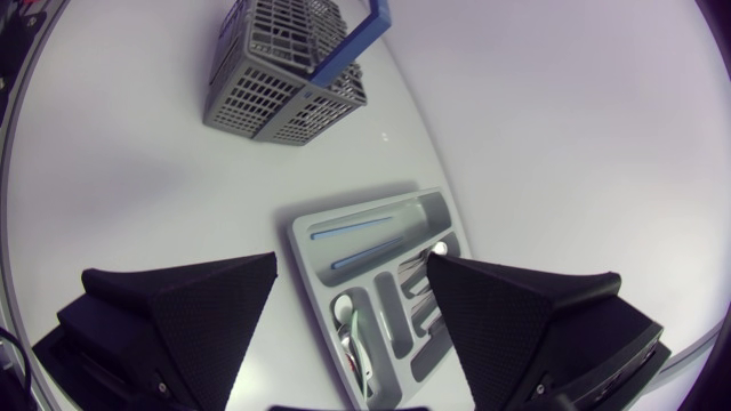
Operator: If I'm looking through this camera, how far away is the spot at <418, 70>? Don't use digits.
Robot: Seventy-four centimetres
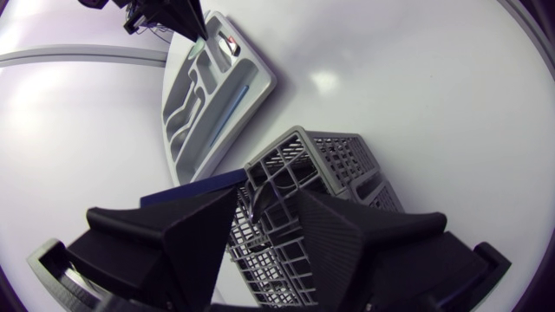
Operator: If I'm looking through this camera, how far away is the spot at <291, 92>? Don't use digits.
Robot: Twenty-seven centimetres
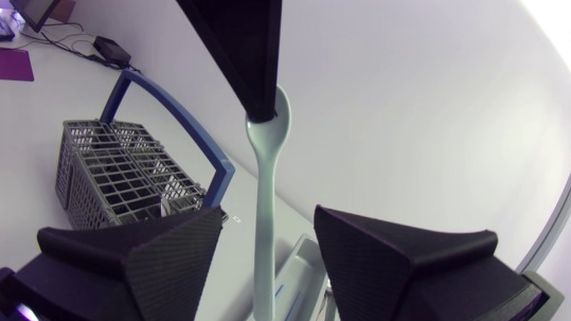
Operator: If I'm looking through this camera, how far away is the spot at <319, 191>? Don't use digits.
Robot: Seventy-five centimetres
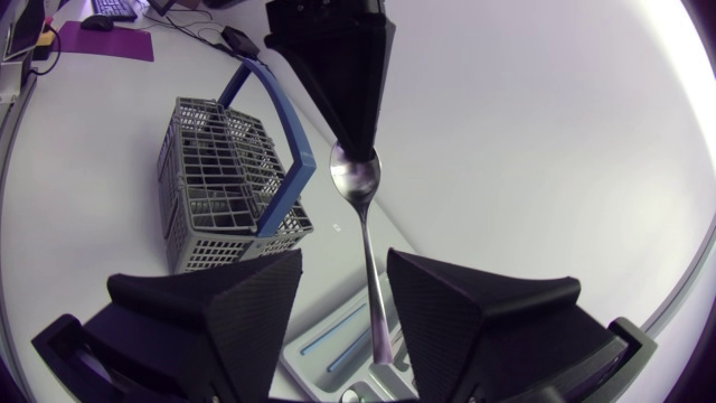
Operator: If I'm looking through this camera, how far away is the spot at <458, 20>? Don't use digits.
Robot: Sixty-one centimetres
